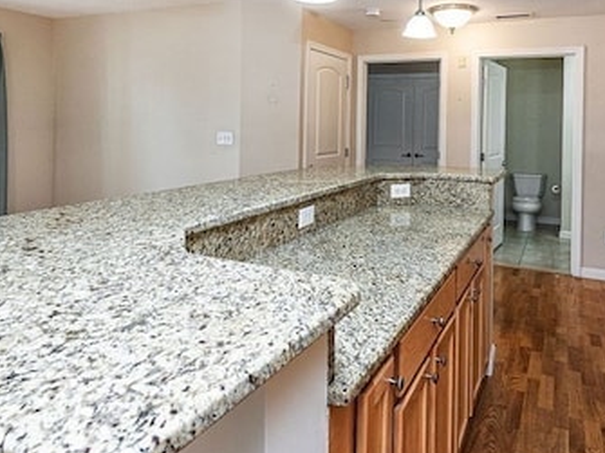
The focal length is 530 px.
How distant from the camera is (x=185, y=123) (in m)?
4.55

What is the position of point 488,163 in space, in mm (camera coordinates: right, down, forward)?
(1892, -643, 5128)

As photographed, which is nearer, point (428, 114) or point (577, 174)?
point (577, 174)

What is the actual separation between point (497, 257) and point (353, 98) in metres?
2.18

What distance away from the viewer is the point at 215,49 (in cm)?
429

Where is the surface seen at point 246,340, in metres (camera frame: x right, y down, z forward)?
(-0.06, 0.13, 0.67)

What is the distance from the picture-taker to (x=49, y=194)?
5520 mm

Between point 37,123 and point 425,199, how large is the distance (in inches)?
160

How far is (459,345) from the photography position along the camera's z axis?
1.91 m

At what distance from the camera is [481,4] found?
3899 mm

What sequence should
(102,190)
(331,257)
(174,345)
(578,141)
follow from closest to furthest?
(174,345) → (331,257) → (578,141) → (102,190)

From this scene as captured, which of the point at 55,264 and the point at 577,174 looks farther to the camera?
the point at 577,174

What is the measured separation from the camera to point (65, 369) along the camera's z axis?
597mm

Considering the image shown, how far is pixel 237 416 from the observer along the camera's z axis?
739 mm

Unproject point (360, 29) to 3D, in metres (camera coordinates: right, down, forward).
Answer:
(0.58, -1.95, 4.98)

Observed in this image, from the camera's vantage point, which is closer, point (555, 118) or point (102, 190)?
point (102, 190)

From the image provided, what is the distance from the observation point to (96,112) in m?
5.02

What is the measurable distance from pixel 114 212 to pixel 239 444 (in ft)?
3.12

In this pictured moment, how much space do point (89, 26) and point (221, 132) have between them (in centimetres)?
180

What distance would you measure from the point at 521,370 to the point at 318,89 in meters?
2.82

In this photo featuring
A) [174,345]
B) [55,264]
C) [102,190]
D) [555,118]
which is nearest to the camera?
[174,345]

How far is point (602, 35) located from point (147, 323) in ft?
15.4

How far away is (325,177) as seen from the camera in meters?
2.57
